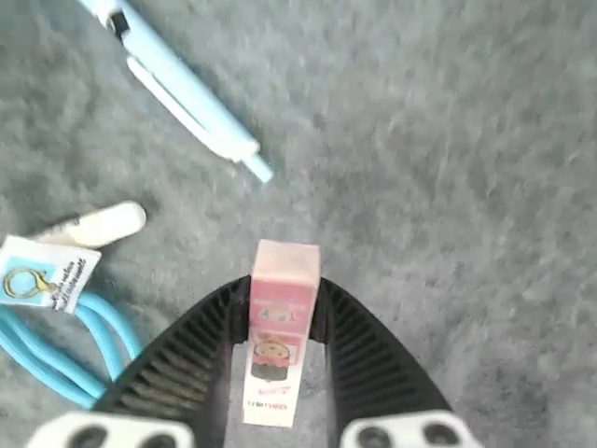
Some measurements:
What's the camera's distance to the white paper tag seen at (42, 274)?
0.151 m
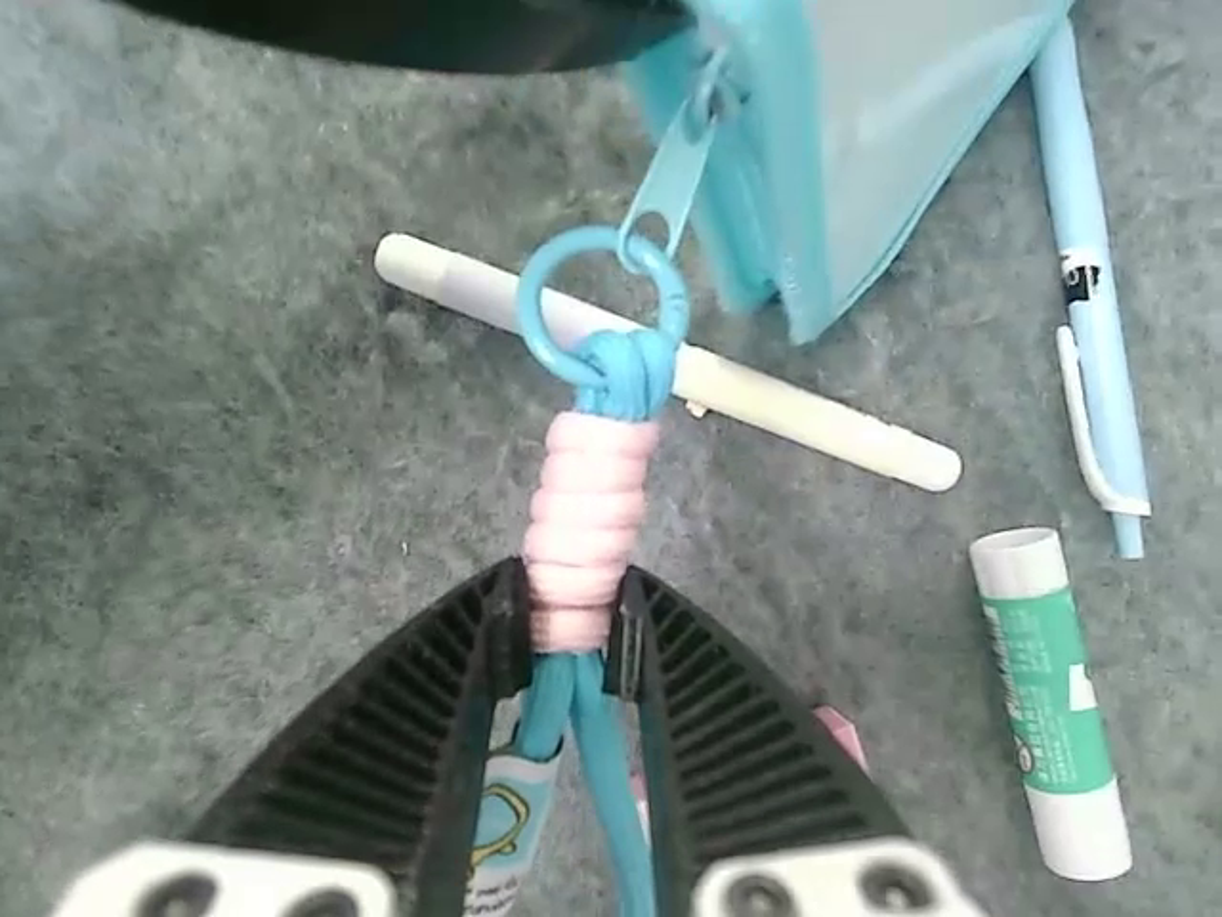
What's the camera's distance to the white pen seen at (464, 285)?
0.189 m
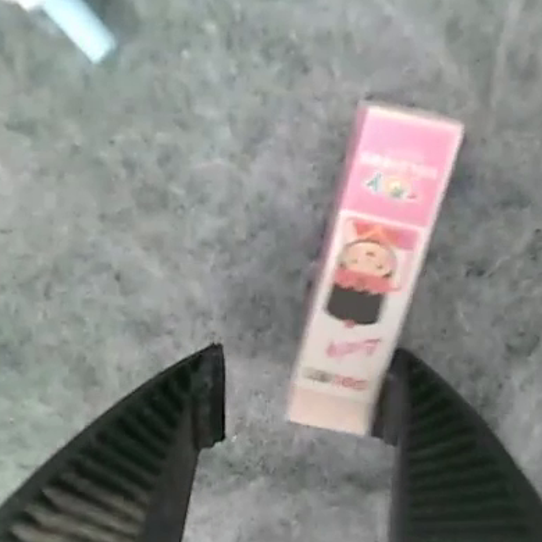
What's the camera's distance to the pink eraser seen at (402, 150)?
0.105 m
